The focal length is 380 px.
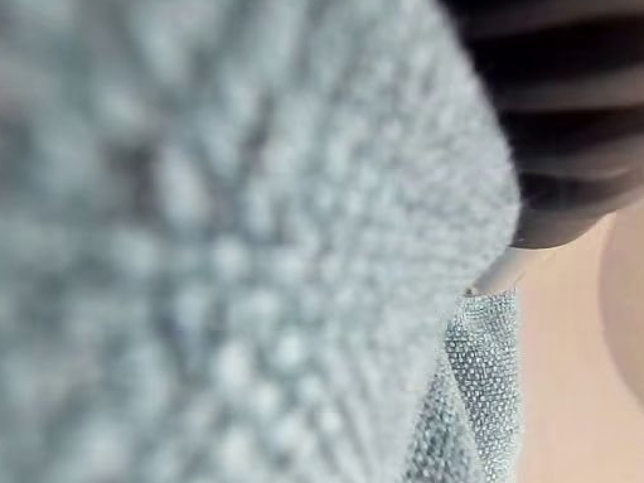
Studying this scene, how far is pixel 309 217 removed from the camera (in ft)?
0.21

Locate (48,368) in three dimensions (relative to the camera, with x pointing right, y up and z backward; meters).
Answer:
(-0.039, -0.018, -0.055)

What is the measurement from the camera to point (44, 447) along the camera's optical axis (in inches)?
1.48

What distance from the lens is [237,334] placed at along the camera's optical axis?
4.9cm

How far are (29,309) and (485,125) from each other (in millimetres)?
82

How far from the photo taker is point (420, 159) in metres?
0.06

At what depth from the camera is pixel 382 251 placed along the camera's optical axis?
66 mm

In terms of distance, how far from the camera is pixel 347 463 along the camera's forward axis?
5.0 cm

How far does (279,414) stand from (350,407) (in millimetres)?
10

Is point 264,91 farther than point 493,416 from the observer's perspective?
No

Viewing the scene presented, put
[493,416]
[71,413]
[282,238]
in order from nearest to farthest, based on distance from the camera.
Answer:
[71,413]
[282,238]
[493,416]

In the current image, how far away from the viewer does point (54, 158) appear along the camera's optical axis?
54 mm

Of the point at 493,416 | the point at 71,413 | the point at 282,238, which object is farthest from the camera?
the point at 493,416

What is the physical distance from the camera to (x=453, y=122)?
0.07 metres

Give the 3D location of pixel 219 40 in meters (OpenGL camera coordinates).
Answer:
(-0.015, 0.029, -0.055)

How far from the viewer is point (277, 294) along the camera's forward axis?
5.1cm

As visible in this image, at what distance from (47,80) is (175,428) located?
0.05 metres

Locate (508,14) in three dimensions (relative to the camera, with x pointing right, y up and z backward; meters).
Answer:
(0.025, 0.031, -0.051)

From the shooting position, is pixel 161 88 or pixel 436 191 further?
pixel 436 191

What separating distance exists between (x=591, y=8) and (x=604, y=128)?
22 millimetres

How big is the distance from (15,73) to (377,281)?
0.06 metres

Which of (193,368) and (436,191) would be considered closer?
(193,368)

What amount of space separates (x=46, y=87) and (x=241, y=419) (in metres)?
0.05
